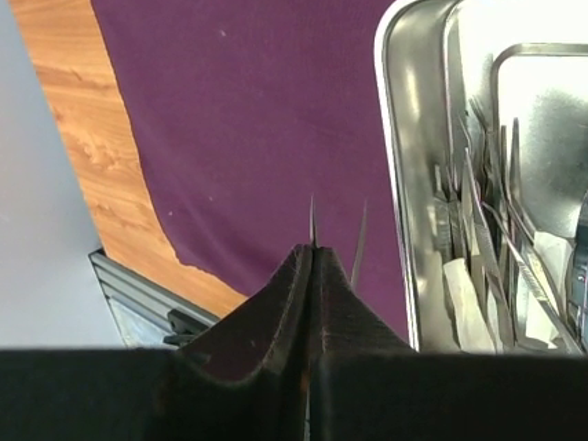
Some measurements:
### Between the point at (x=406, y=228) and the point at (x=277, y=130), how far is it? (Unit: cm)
13.9 cm

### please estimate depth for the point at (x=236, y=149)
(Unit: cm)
41.3 cm

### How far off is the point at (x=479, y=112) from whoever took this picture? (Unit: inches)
10.0 in

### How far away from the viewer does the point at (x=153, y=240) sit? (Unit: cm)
61.9 cm

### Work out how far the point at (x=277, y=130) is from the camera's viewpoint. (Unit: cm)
36.8 cm

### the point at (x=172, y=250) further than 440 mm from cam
Yes

